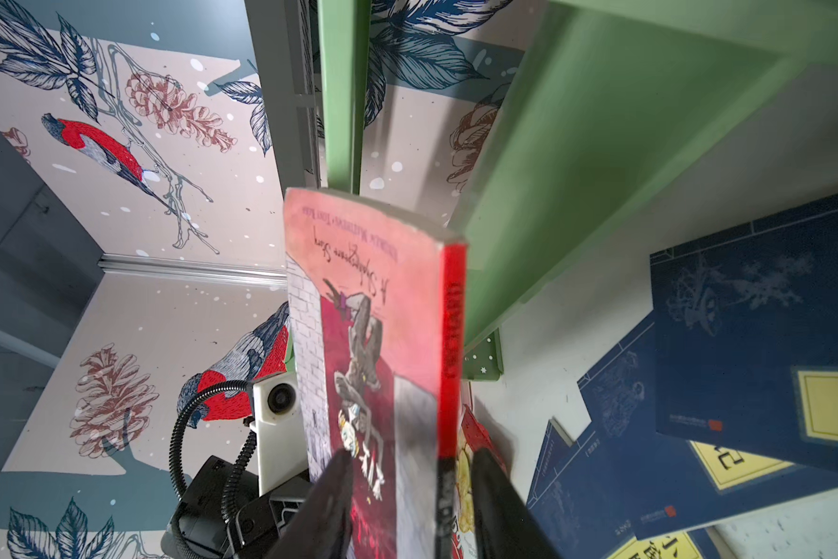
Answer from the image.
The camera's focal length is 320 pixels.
left/right shift for the cover @ (689, 483) (mm; count right as positive) = +196
left/right shift for the book @ (759, 291) (mm; count right as positive) = +208
the book @ (759, 291) forward separation from fingertips along the tool axis (mm) = 108
forward reach from the jaw tips to the cover @ (689, 483) (mm) = 81
